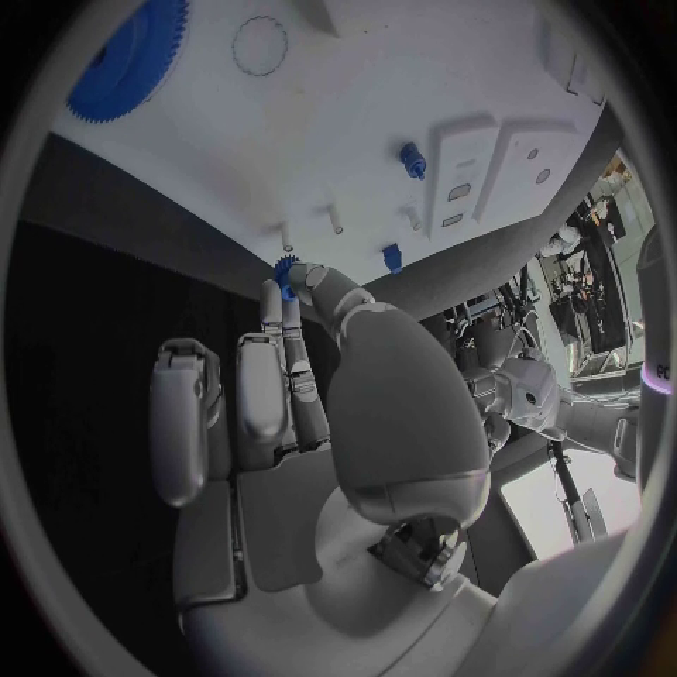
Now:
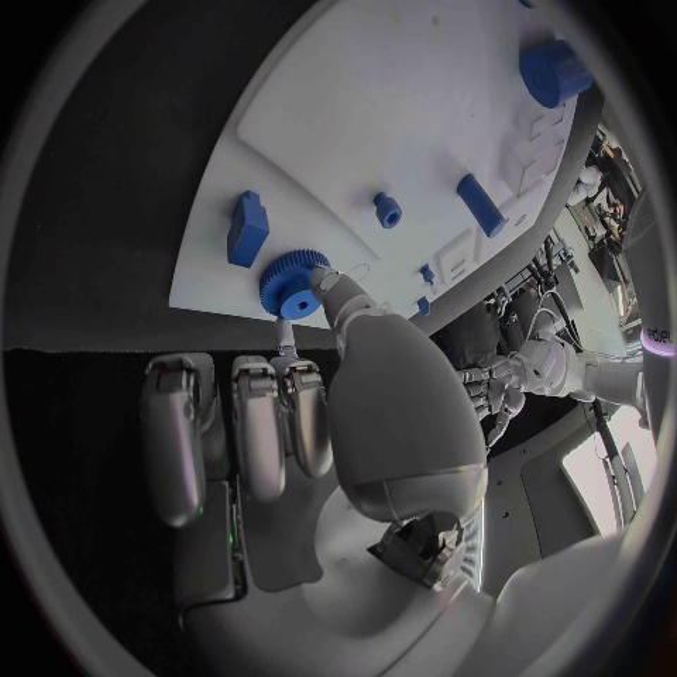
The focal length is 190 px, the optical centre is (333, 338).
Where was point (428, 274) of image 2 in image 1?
[415, 155]
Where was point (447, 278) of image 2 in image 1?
[438, 213]
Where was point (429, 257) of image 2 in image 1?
[421, 124]
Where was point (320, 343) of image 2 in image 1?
[208, 264]
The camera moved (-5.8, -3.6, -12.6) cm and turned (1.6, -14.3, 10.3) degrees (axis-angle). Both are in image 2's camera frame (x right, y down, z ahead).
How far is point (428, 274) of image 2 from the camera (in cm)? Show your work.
In image 1: (415, 155)
Lens distortion: too large to triangulate
Depth ≈ 20.5 cm
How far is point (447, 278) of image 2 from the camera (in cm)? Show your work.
In image 1: (438, 213)
Lens distortion: too large to triangulate
Depth ≈ 24.7 cm
